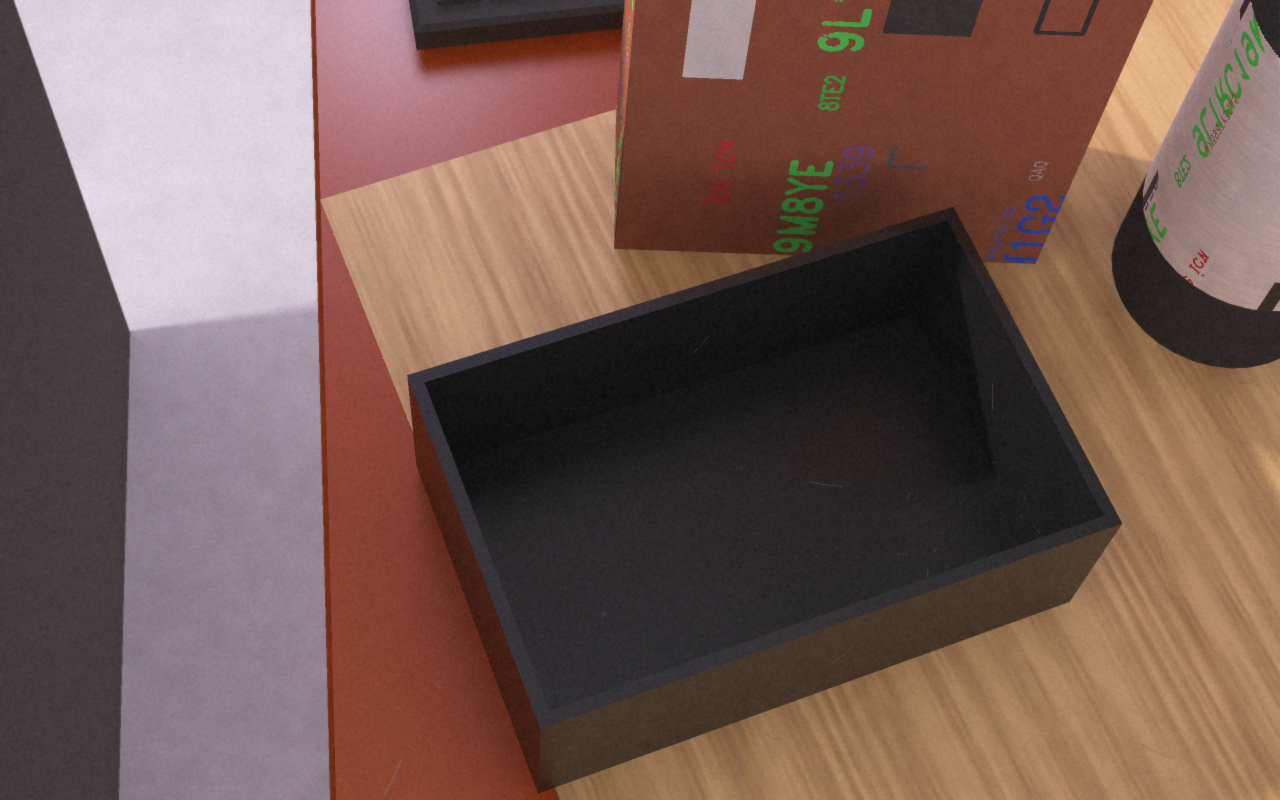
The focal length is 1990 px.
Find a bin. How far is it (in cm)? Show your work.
Location: (752, 492)
Opposite edges: (462, 588), (1044, 378)
Size in the image = sqrt((1044 - 462)**2 + (588 - 378)**2) = 619 px
Physical size ~ 19.0 cm
Distance from the camera = focal length * physical size / size in the image = 1990 * 19.0 / 619 = 61.1 cm
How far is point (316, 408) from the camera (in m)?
1.653
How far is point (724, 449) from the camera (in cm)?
66.2
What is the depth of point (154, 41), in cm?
181.5
